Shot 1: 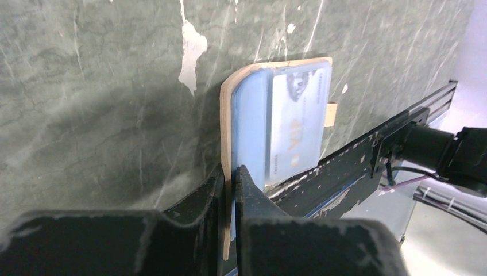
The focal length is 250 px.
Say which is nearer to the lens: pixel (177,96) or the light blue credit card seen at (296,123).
Pixel (177,96).
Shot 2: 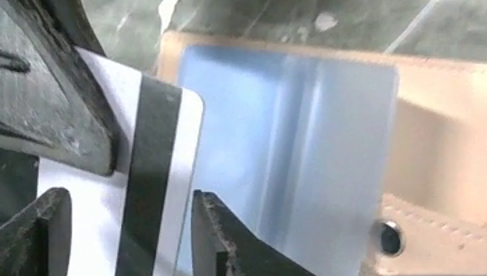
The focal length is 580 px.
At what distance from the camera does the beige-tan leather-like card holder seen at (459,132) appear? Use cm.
17.0 cm.
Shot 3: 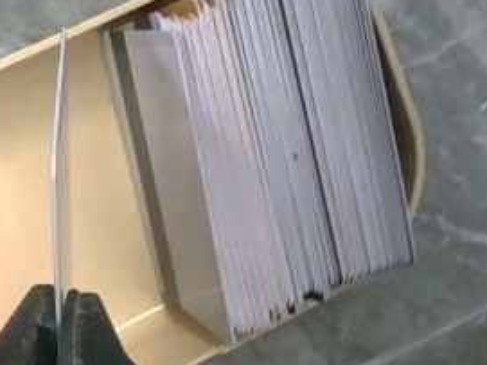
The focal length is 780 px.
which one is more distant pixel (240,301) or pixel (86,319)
Pixel (240,301).
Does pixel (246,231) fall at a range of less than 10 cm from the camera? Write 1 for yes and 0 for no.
0
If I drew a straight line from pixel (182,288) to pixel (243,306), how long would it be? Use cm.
3.3 cm.
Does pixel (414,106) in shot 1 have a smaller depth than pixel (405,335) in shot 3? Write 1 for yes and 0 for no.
0
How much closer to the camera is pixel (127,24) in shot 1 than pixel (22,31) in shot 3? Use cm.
12.4 cm.
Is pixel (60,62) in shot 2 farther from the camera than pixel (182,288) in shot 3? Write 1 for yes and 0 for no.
0
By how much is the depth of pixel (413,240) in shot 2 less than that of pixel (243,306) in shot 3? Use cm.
4.9 cm.
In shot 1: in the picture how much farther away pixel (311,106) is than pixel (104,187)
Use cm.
7.4 cm.
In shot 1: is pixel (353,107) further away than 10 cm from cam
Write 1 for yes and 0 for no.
1
